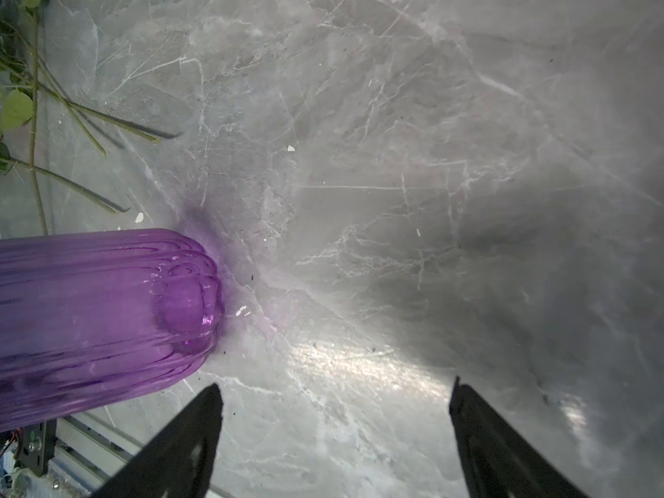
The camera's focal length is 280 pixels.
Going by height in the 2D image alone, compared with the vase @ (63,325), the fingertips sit lower.
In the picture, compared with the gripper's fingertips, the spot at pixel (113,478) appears lower.
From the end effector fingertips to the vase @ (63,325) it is 14.5 centimetres.
